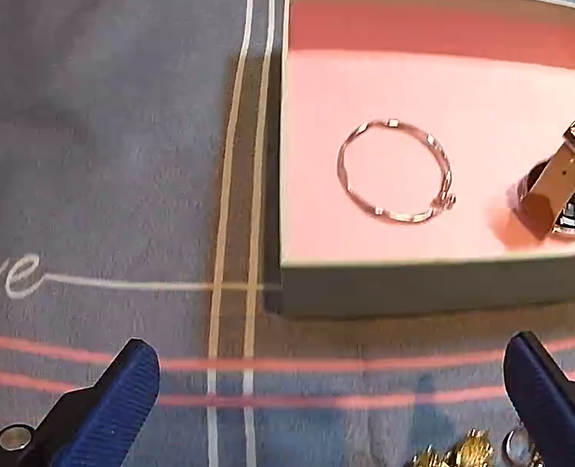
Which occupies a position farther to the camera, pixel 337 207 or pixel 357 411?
pixel 337 207

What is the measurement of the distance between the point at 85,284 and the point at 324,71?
6.09 inches

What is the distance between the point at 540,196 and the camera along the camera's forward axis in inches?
7.13

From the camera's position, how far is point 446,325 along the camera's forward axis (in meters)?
0.174

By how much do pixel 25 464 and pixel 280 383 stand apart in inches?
4.23

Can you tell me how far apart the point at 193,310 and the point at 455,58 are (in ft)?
0.625

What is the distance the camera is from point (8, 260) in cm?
18.1

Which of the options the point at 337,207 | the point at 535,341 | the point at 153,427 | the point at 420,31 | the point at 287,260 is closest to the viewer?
the point at 535,341

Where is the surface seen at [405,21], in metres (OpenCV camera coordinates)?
(0.059, -0.109, 0.220)

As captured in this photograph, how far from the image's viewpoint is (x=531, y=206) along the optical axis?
0.615 feet

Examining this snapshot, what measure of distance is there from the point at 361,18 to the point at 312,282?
149 millimetres

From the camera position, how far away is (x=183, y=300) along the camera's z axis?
0.179 meters

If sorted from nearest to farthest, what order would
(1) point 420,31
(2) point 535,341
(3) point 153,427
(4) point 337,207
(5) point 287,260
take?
(2) point 535,341 → (5) point 287,260 → (3) point 153,427 → (4) point 337,207 → (1) point 420,31

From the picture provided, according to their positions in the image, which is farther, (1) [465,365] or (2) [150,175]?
(2) [150,175]

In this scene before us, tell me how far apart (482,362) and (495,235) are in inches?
2.24

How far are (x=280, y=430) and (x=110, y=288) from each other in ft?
0.280

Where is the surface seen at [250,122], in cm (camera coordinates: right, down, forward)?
(-1.8, -5.2, 21.8)

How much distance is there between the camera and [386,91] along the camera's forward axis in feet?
0.745

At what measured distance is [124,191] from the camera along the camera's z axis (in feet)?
0.657

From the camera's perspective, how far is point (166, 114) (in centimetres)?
22.0

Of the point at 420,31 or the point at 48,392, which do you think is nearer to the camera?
the point at 48,392

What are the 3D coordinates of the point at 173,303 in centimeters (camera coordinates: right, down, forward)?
(-4.4, 2.7, 17.8)

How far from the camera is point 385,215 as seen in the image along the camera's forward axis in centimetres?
19.4
